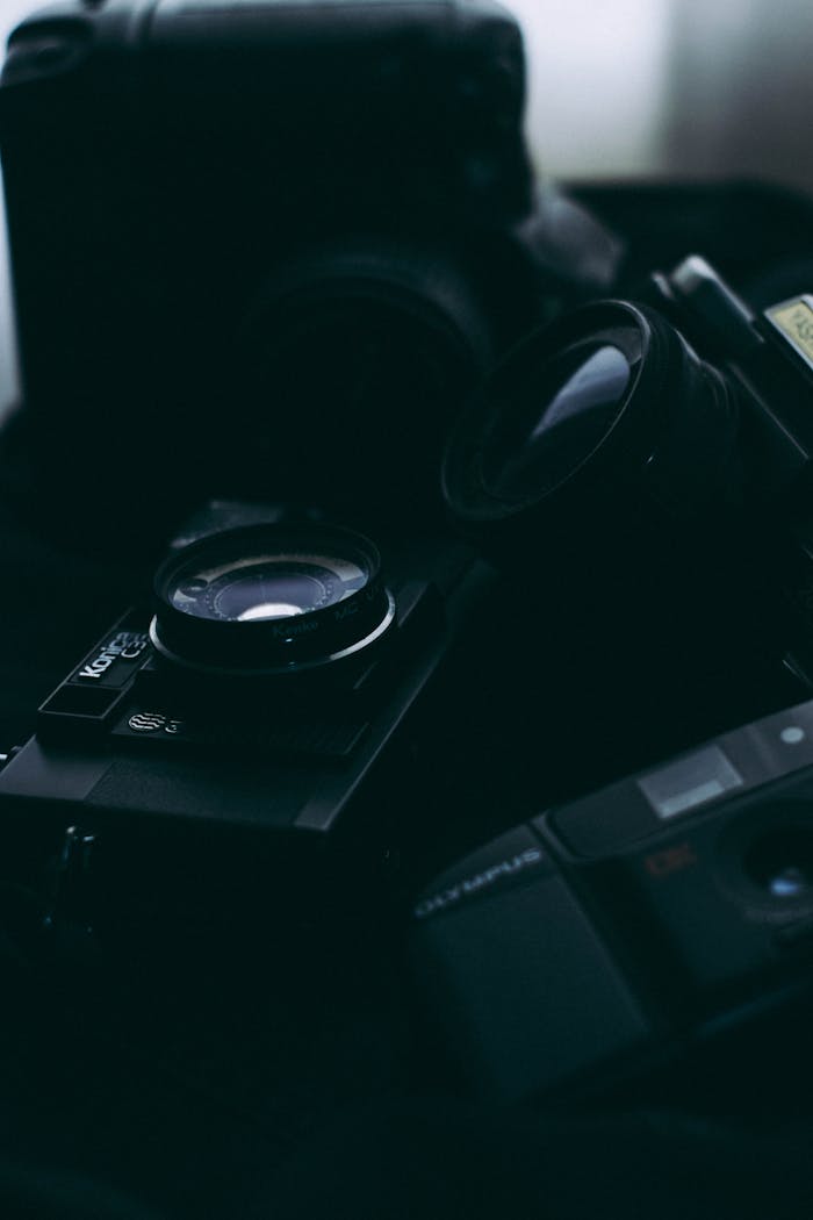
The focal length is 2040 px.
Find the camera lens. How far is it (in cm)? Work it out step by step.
Position in the image: (594, 431)
Opposite edges: (443, 474), (731, 389)
Size in the image = √((731 − 443)² + (474 − 389)²) = 300 px
Physical size ≈ 6.5 cm
Distance = focal length × physical size / size in the image = 2040 × 6.5 / 300 = 44.2 cm
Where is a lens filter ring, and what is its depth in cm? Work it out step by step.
Position in the image: (270, 600)
Opposite edges: (155, 614), (385, 587)
Size in the image = √((385 − 155)² + (614 − 587)²) = 232 px
Physical size ≈ 4.9 cm
Distance = focal length × physical size / size in the image = 2040 × 4.9 / 232 = 43.1 cm
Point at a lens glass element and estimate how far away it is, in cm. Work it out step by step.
Position in the image: (265, 587)
Opposite edges: (170, 594), (367, 578)
Size in the image = √((367 − 170)² + (594 − 578)²) = 198 px
Physical size ≈ 4.3 cm
Distance = focal length × physical size / size in the image = 2040 × 4.3 / 198 = 44.3 cm
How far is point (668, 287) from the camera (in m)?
0.49
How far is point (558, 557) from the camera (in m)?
0.43
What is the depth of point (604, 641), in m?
0.45
